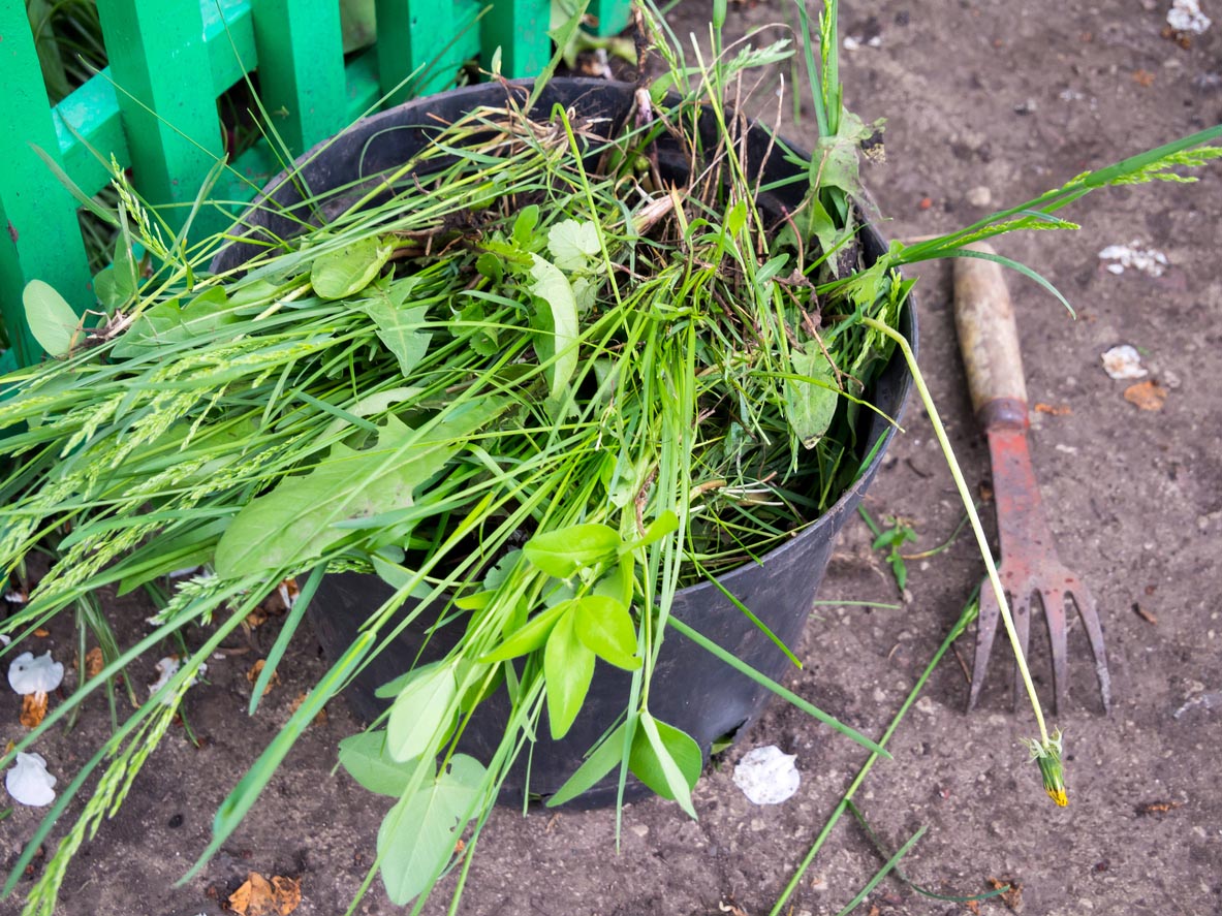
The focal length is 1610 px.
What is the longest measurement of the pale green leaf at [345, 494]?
About 12.3 centimetres

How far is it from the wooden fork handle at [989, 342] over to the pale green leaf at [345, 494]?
About 48.4 centimetres

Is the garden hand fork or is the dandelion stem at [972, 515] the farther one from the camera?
The garden hand fork

